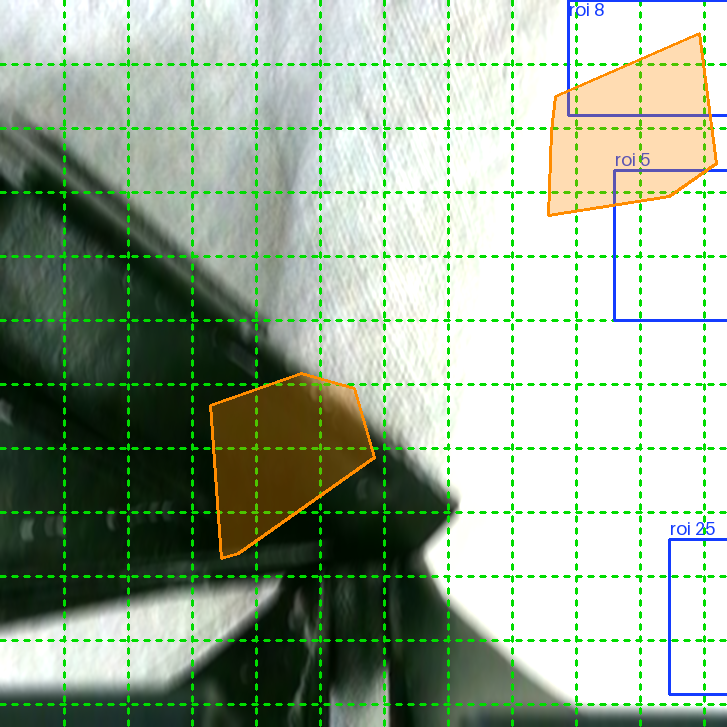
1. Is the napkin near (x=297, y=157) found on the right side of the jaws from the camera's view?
Nope.
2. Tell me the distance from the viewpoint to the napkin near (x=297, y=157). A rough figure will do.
0.15 m, roughly.
